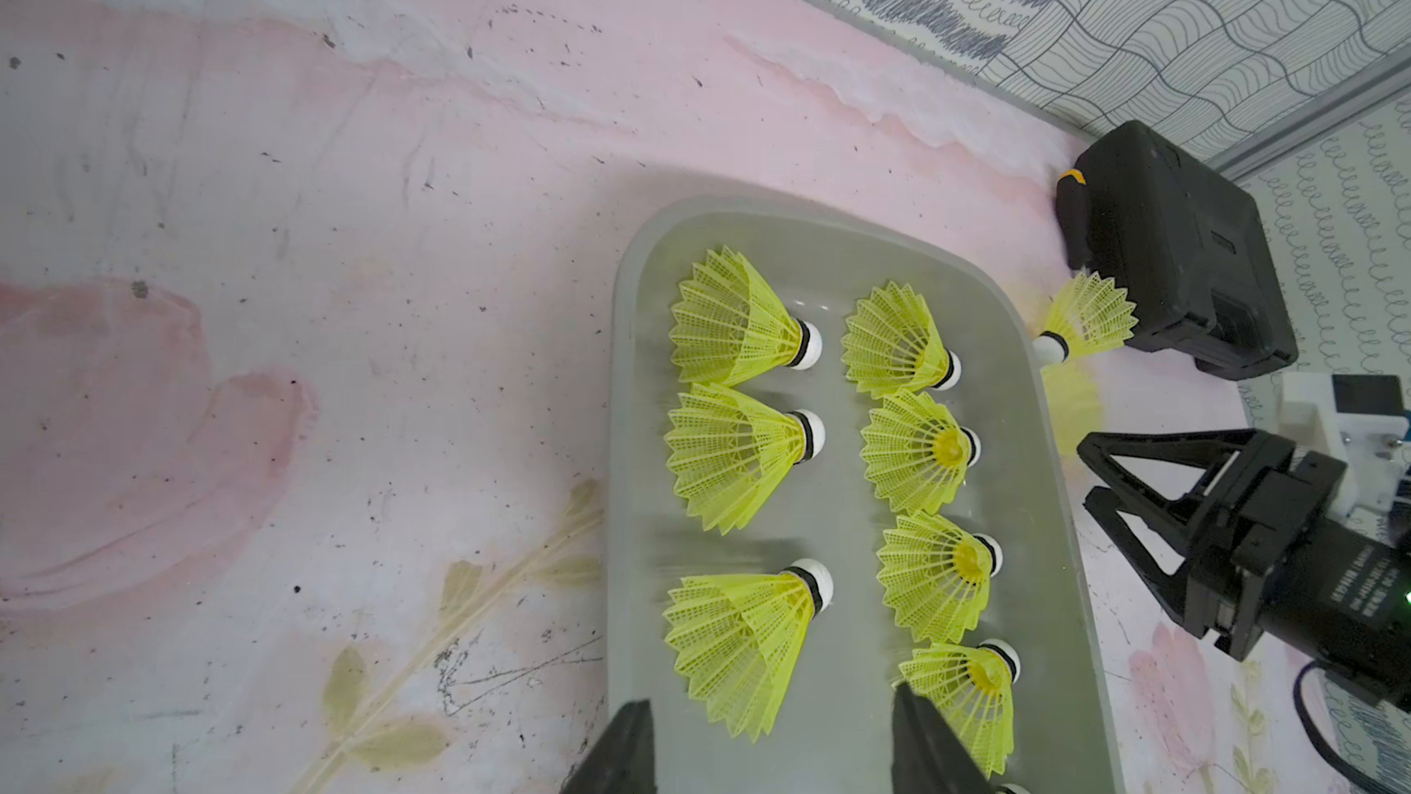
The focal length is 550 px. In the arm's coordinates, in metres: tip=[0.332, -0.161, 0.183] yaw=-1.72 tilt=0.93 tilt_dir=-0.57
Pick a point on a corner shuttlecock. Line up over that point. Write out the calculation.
Corner shuttlecock: at (735, 335)
Spot straight below the gripper: (585, 678)
Error right in the image: about 0.040 m
Error up in the image: about 0.136 m
Image right, in the arm's axes = (cos(yaw), sin(yaw)) = (cos(-1.72), sin(-1.72)) = (-0.149, -0.989)
Image up, in the arm's axes = (-sin(yaw), cos(yaw)) = (0.989, -0.149)
Move = error right * image right + error up * image up = 0.040 * (-0.149, -0.989) + 0.136 * (0.989, -0.149) = (0.129, -0.060) m
New position = tip + move = (0.332, -0.161) + (0.129, -0.060) = (0.461, -0.221) m
Length of the move = sqrt(0.129^2 + (-0.060)^2) = 0.142 m
Lined up before the move (within 0.02 m)? 0.142 >= 0.02, so no
